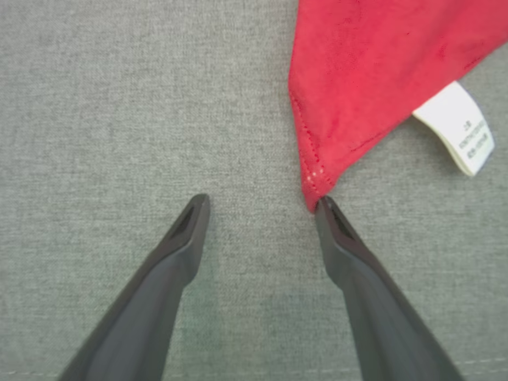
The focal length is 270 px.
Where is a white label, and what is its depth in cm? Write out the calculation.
Location: (457, 129)
Edge pixels: (434, 96), (487, 158)
Apparent size = √((487 − 434)² + (158 − 96)²) = 82 px
True size ≈ 3.2 cm
Depth = focal length × true size / apparent size = 270 × 3.2 / 82 = 10.5 cm
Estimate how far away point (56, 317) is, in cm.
10.0
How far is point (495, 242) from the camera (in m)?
0.102
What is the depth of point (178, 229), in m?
0.085
